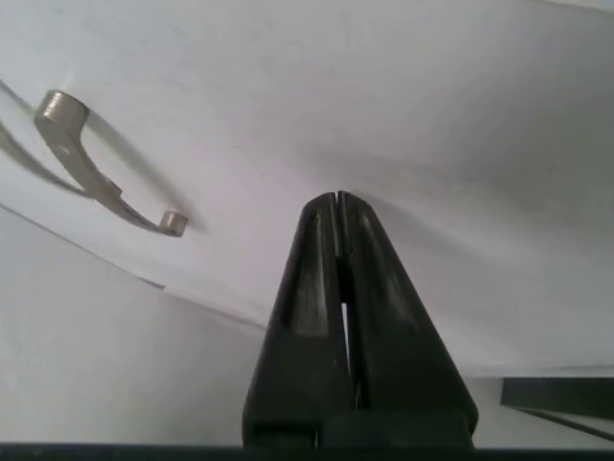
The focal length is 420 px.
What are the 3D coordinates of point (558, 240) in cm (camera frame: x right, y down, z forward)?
(8.3, 0.3, 13.7)

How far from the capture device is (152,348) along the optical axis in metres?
0.909

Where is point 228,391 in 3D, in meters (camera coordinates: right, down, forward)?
(-0.164, 0.335, 0.875)

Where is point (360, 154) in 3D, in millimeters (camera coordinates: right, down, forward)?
(17, -24, 131)

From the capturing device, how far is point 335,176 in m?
0.147

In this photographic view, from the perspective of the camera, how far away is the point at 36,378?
0.908m

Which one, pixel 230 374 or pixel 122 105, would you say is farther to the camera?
pixel 230 374

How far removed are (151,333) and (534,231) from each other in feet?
2.987

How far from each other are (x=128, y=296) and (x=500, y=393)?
80.4 centimetres

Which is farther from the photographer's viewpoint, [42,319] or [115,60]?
[42,319]

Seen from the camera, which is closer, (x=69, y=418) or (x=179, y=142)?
(x=179, y=142)

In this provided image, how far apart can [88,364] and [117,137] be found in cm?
88.8

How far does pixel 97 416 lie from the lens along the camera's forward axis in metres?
0.878

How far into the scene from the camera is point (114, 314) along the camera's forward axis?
935mm

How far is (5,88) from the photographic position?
0.174 metres

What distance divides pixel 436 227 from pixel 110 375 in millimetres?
931

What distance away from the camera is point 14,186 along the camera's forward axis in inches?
14.39

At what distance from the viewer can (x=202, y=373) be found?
2.914 feet

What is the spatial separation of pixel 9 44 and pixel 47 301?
3.196 ft

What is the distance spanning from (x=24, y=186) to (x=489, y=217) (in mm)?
371

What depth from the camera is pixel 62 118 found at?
16.1 cm
